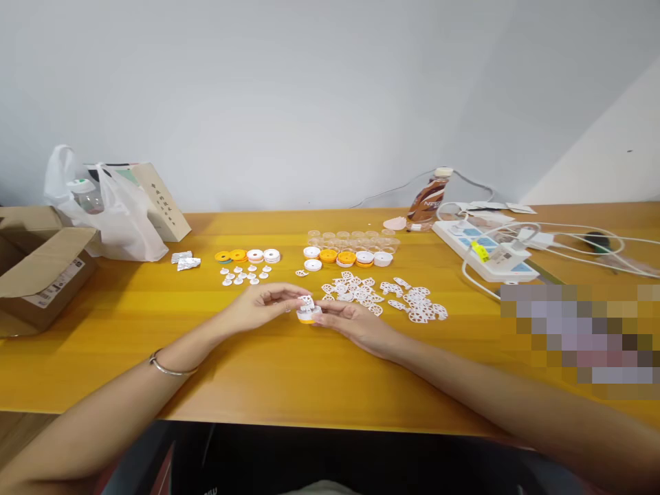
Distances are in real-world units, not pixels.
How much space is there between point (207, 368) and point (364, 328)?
0.211m

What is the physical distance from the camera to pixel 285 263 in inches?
17.32

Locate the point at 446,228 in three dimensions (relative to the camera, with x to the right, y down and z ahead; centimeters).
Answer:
(24.8, -5.5, 54.3)

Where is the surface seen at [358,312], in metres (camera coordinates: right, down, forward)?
(0.034, 0.111, 0.290)

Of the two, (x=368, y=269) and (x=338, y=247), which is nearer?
(x=368, y=269)

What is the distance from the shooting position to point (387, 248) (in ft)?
1.639

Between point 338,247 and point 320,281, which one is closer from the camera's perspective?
point 320,281

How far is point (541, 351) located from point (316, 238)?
0.369 metres

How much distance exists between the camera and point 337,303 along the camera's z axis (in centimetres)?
30.4

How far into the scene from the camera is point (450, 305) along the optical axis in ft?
1.262

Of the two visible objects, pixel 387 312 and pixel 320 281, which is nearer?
pixel 387 312

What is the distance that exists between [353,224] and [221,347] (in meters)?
0.462

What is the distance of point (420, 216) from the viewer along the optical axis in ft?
1.989

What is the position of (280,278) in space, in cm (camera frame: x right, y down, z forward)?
(-9.4, 7.8, 39.9)

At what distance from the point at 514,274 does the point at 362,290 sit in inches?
9.89

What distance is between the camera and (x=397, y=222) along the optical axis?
23.36 inches

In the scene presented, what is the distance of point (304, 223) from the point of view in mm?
578

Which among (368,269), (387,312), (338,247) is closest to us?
(387,312)

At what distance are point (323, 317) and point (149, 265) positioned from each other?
15.78 inches

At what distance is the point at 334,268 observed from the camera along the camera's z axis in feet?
1.435

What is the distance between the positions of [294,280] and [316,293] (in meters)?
0.053

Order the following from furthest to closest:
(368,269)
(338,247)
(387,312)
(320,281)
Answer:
(338,247), (368,269), (320,281), (387,312)

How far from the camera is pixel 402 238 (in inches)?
21.74
